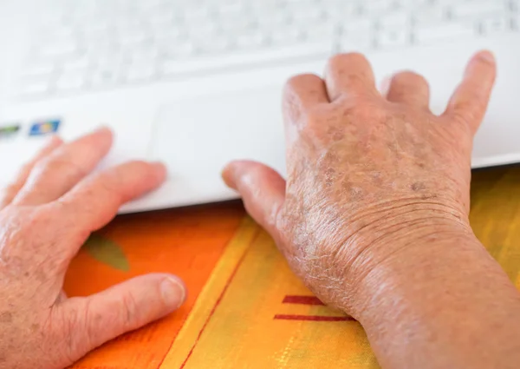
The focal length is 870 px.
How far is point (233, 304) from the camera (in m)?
0.400
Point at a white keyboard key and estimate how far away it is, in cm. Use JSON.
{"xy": [243, 58], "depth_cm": 50.0}
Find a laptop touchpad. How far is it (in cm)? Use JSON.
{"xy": [219, 132], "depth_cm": 46.6}
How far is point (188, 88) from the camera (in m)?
0.497
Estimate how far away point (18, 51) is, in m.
0.550
